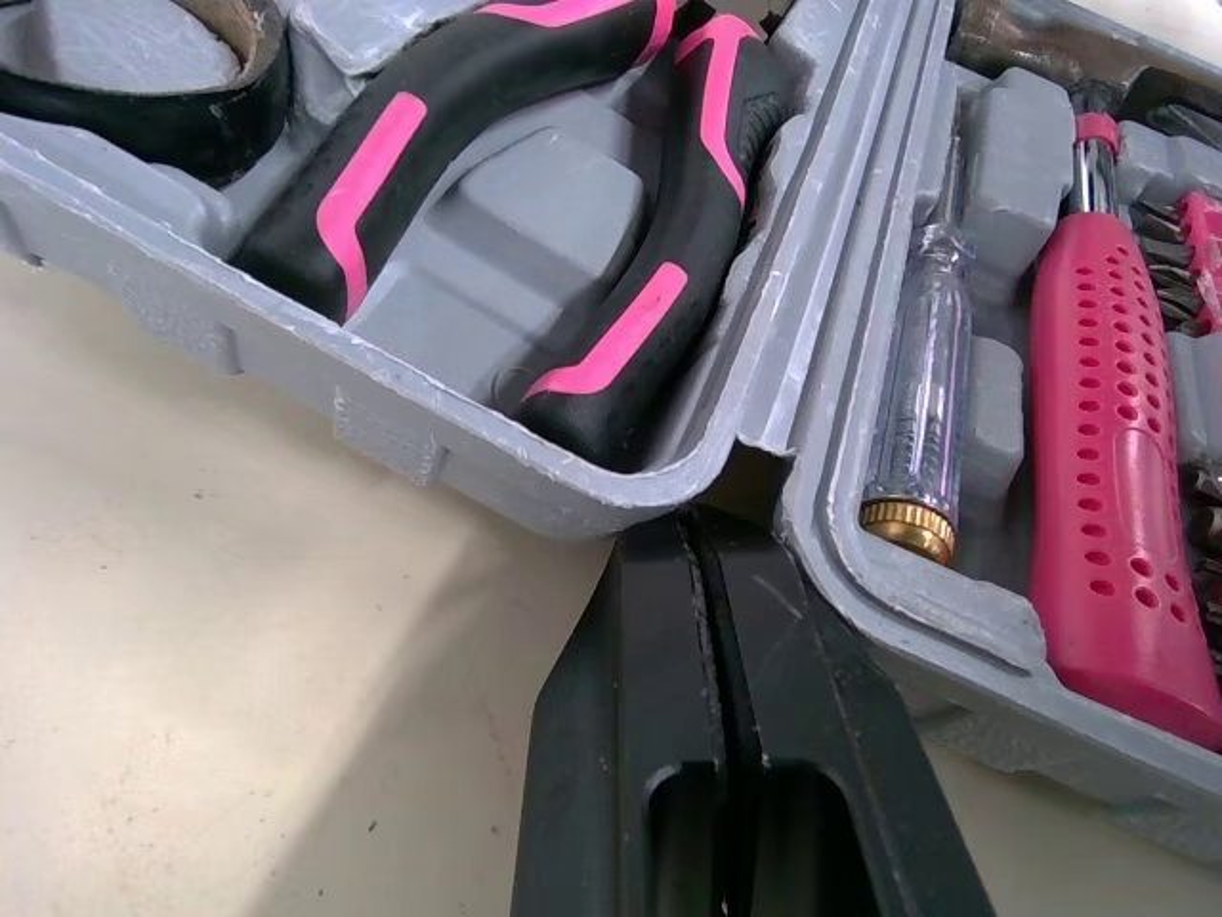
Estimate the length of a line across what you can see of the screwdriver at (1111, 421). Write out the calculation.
Physical size ~ 2.1 cm
Edges: (1034, 434), (1173, 412)
Size in pixels = sqrt((1173 - 1034)**2 + (434 - 412)**2) = 141 px
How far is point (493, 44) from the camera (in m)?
0.102
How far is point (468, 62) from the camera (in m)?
0.099
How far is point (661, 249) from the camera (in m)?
0.096
